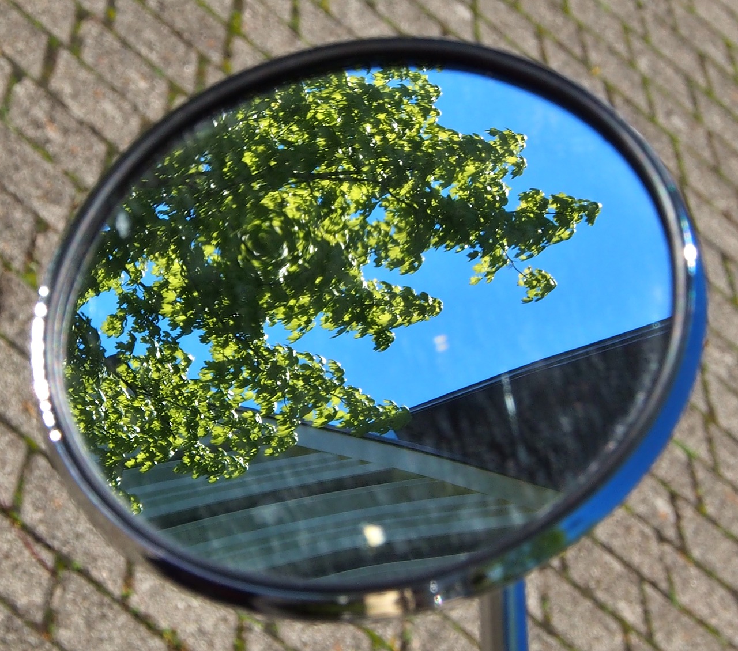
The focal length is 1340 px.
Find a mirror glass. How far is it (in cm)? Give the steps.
Position in the image: (365, 323)
Edge pixels: (78, 420), (658, 226)
Apparent size = sqrt((658 - 78)^2 + (420 - 226)^2) = 612 px
Real size ≈ 11.2 cm
Distance = focal length * real size / apparent size = 1340 * 11.2 / 612 = 24.5 cm
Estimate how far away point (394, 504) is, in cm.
23.1
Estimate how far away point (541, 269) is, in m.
0.24
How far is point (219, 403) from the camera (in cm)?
24.6
